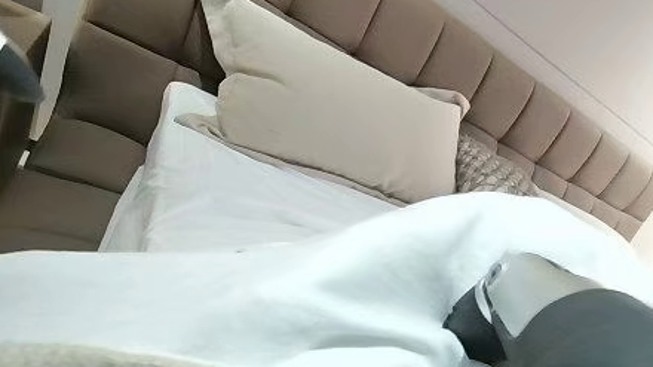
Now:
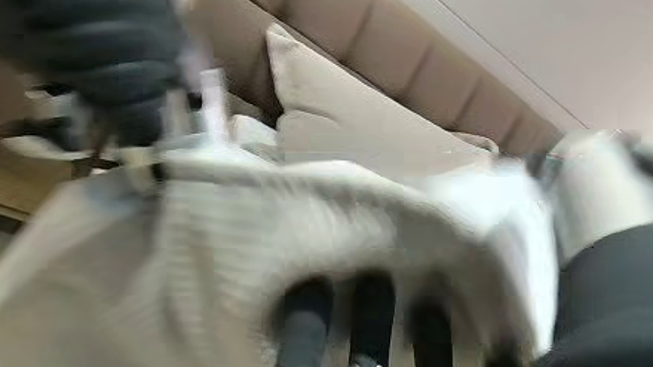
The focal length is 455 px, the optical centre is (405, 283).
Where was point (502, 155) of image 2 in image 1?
[473, 110]
